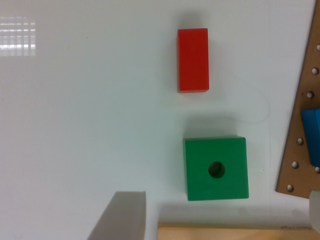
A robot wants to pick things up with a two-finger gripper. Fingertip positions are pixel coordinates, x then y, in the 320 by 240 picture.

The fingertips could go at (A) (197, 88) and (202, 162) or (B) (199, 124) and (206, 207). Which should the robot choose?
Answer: B

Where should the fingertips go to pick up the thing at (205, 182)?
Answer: [[174, 167], [252, 164]]

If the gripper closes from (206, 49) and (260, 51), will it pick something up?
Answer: No

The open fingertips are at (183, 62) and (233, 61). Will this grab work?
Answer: No

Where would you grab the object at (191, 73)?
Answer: [[166, 63], [216, 62]]

